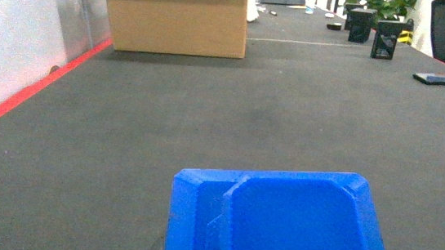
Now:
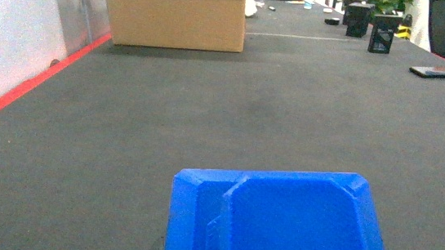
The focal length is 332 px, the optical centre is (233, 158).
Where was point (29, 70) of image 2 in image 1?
[29, 77]
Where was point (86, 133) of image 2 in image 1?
[85, 143]
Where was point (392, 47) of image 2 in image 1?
[395, 53]
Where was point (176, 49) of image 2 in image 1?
[178, 55]
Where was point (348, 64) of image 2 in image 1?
[351, 71]
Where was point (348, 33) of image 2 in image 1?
[350, 39]
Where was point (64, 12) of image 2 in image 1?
[64, 18]
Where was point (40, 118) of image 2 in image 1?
[38, 127]
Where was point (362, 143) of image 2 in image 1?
[367, 153]
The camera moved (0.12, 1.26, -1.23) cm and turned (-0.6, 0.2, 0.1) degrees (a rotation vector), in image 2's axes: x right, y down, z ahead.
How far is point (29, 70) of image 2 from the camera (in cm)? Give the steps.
In image 1: (29, 77)
Lens distortion: small
Corrected for the turn = (29, 77) rotated by (0.6, -0.2, -0.1) degrees = (27, 73)
Disparity in y = 73 - 70 = 3 px, too small to triangulate
Estimated depth ≈ 83.0 cm
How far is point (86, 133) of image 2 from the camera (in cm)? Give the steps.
In image 1: (85, 143)
Lens distortion: small
Corrected for the turn = (85, 143) rotated by (0.6, -0.2, -0.1) degrees = (84, 140)
Disparity in y = 140 - 133 = 7 px, too small to triangulate
Estimated depth ≈ 59.9 cm
